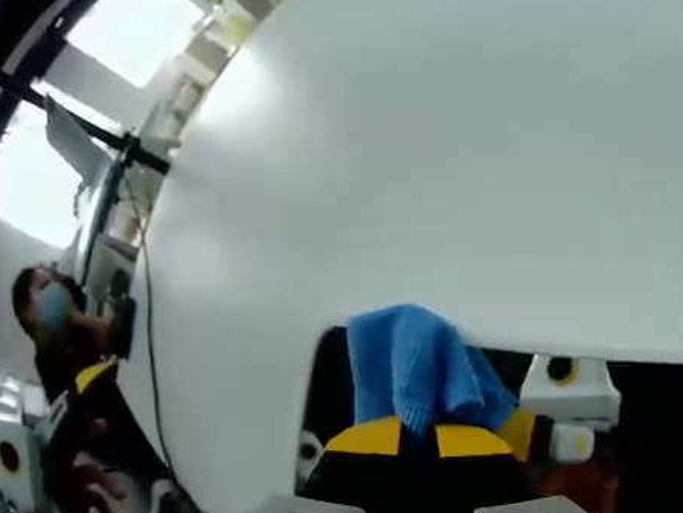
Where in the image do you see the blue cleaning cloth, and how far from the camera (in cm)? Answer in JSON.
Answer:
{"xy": [413, 359], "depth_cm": 10.5}

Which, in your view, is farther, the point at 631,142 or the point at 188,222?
the point at 188,222

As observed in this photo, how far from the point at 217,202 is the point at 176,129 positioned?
15.057 feet

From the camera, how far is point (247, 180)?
0.297 meters

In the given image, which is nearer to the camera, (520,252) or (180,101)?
(520,252)

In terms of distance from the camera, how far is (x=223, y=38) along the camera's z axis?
3.378 meters

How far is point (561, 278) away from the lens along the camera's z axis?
110 millimetres

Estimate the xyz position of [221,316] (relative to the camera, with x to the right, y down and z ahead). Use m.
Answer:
(-0.101, 0.048, 0.252)

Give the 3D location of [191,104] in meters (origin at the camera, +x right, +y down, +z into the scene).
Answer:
(-2.252, -2.158, 3.923)

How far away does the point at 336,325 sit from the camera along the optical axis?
17.0 centimetres

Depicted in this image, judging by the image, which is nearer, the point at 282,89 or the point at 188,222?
the point at 282,89

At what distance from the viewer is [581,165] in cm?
11.6

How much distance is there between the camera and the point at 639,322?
8.3cm

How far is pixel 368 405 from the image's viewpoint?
0.380ft

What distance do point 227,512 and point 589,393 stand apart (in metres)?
0.268

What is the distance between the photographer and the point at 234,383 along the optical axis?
0.716ft

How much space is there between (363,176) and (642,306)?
170mm

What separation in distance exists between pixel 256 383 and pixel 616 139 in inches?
10.15
